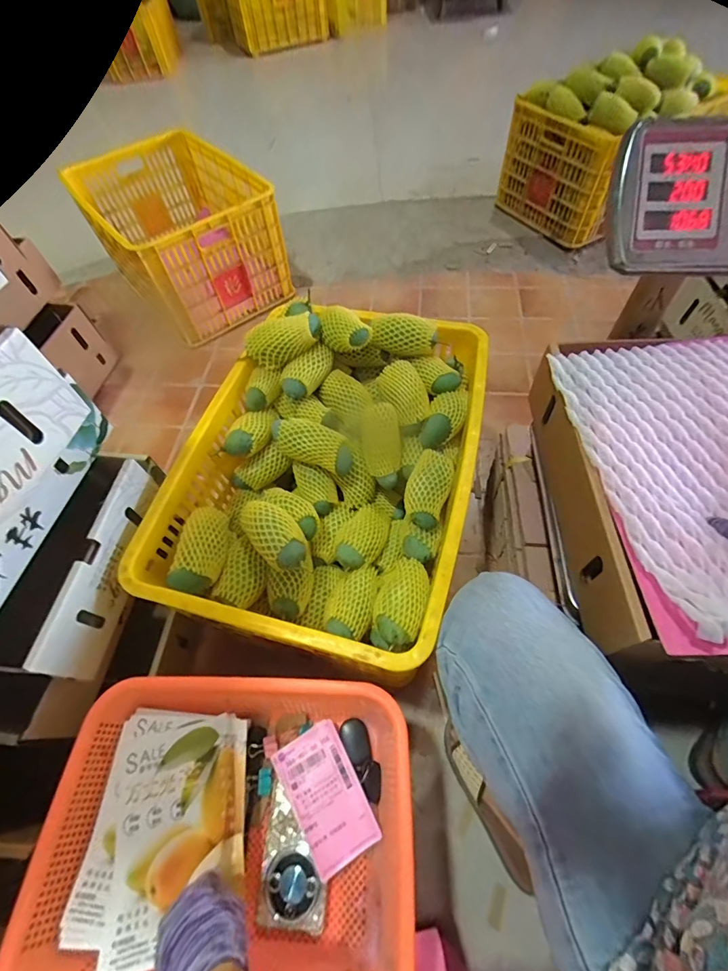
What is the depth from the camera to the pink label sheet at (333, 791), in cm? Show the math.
Edge pixels: (298, 735), (352, 862)
Real size across the line of sight ≈ 16.3 cm
Size in pixels = √((352 − 298)² + (862 − 735)²) = 138 px
Focal length ≈ 400 px
Depth = focal length × real size / size in pixels = 400 × 16.3 / 138 = 47.2 cm
